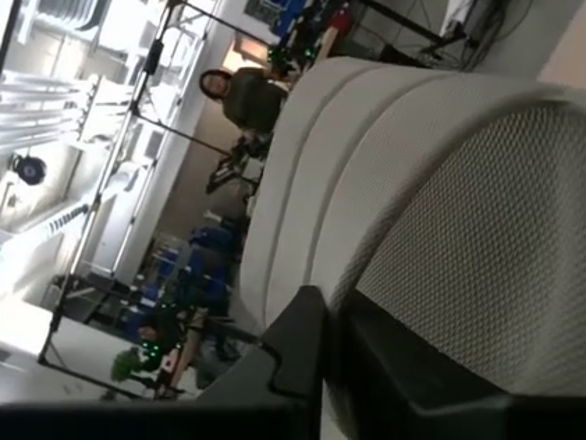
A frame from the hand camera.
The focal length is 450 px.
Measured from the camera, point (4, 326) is 4.71 metres away.
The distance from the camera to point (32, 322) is 4.76 metres.
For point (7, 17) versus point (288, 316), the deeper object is point (7, 17).
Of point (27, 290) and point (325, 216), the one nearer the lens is point (325, 216).
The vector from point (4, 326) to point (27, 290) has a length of 0.43 metres.
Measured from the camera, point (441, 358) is 0.07 metres away.
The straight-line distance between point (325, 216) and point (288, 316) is 0.03 metres.
